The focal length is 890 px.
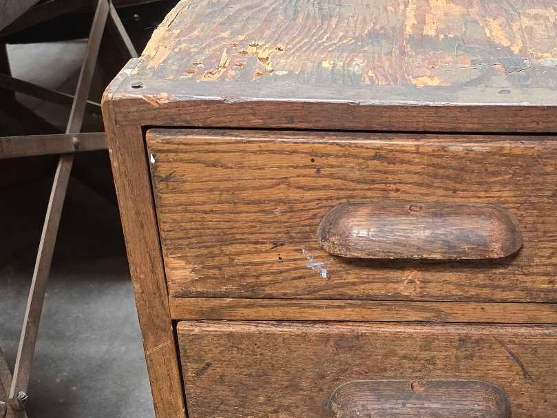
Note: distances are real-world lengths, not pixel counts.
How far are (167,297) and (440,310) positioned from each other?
0.21m

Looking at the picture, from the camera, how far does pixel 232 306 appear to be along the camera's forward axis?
69 cm

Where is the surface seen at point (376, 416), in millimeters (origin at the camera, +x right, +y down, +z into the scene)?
(78, 166, 697)

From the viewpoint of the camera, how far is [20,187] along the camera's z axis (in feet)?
7.01

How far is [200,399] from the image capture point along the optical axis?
2.38ft

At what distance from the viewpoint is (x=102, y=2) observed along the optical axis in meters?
1.43

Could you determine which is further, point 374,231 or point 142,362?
point 142,362

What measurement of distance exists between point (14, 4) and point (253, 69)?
21.2 inches

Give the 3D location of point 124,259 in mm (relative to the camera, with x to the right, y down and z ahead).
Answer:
(-300, 105, 1851)

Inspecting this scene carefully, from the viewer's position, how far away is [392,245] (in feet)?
2.05

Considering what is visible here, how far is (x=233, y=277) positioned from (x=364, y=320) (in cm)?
10

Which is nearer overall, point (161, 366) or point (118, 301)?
point (161, 366)

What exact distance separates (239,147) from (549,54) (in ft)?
0.80

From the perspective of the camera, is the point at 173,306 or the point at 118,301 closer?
the point at 173,306

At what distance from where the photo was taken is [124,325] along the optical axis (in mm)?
1630

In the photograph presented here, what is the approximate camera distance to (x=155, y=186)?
647 millimetres

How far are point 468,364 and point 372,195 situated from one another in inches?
6.5

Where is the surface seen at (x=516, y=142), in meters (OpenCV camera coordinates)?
(0.16, -0.05, 0.60)

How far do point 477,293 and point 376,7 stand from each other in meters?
0.28

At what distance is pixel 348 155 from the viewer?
61 centimetres

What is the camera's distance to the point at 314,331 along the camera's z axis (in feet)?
2.25
